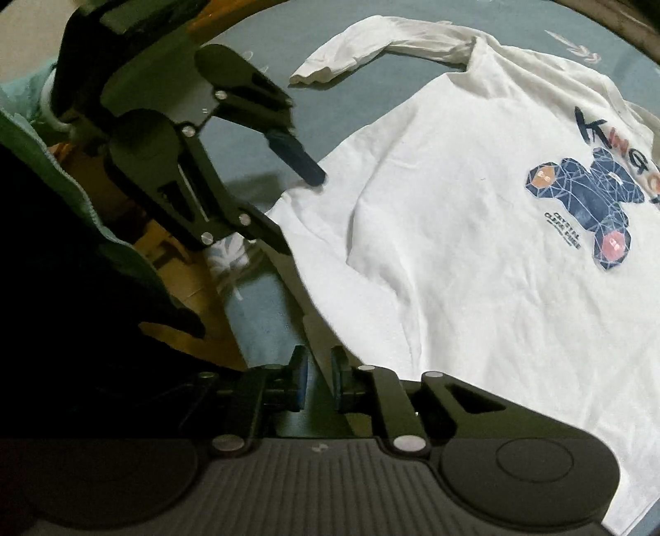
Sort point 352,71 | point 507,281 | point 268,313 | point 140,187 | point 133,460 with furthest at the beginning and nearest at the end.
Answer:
point 352,71, point 268,313, point 507,281, point 140,187, point 133,460

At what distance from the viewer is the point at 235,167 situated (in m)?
0.298

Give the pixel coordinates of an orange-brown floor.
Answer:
[177, 271]

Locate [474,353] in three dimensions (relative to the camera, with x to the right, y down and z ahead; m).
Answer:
(0.090, 0.040, 0.162)

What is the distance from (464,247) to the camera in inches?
7.45

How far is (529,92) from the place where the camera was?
0.217 meters

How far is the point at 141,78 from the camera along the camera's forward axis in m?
0.117

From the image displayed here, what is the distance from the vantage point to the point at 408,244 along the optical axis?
203mm

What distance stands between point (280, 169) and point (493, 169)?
19.0 centimetres

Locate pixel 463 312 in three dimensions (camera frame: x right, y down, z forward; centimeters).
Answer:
(8.7, 1.7, 17.3)

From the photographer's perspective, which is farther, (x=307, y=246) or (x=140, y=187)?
(x=307, y=246)

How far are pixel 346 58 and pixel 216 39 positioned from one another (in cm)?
58.4

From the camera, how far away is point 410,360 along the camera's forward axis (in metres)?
0.168

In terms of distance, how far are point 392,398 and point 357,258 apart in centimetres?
14.0

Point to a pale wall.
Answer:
(24,37)

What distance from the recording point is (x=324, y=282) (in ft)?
0.570

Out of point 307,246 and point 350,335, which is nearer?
point 350,335

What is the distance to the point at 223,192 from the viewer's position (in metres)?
0.166

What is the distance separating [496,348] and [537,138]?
0.638 feet
